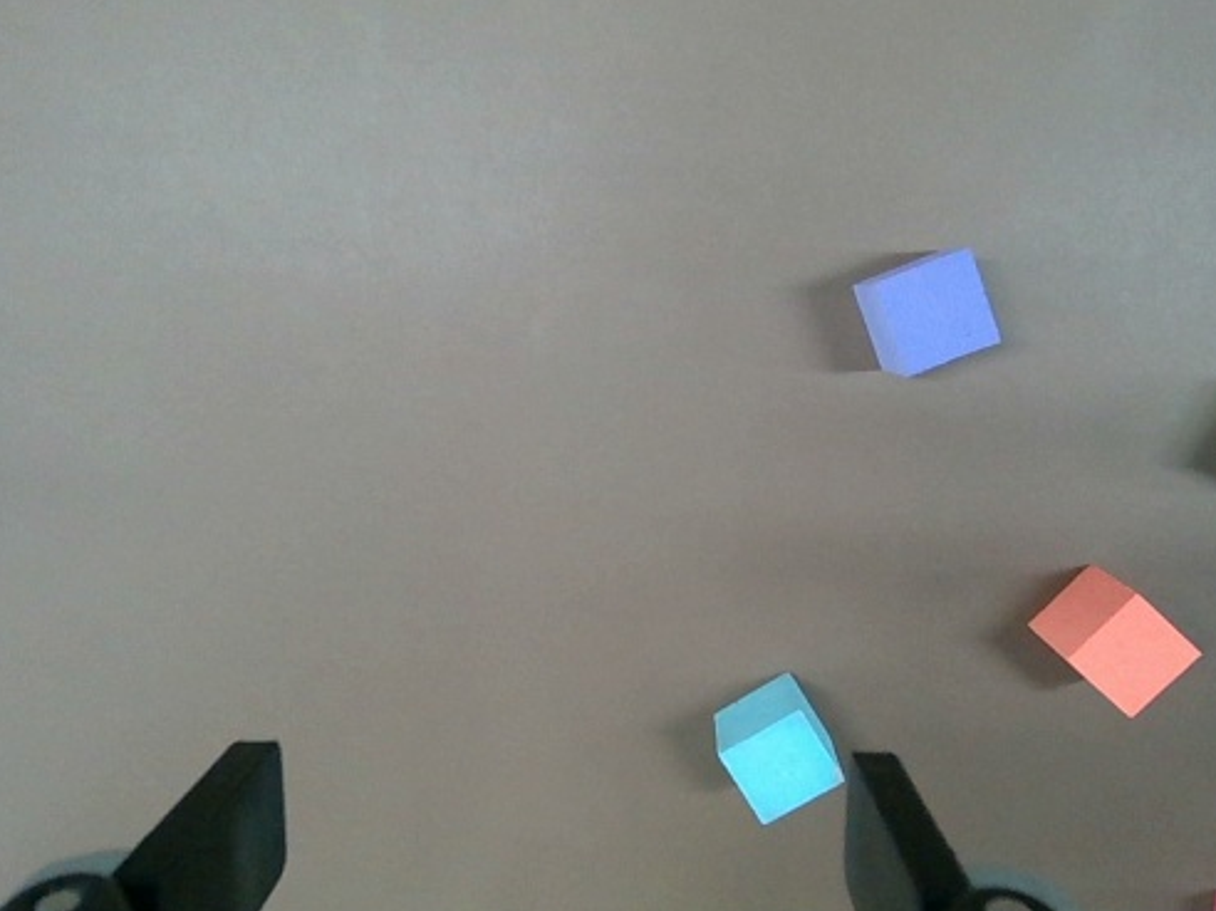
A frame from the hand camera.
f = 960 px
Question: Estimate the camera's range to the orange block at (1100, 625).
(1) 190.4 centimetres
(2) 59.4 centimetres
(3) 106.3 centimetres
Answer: 2

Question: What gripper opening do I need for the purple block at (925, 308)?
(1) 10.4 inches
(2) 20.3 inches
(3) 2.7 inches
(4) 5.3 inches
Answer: 3

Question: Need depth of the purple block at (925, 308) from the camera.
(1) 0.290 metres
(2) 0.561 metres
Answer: 2

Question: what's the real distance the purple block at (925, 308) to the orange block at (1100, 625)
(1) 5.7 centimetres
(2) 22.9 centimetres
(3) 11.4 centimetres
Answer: 2

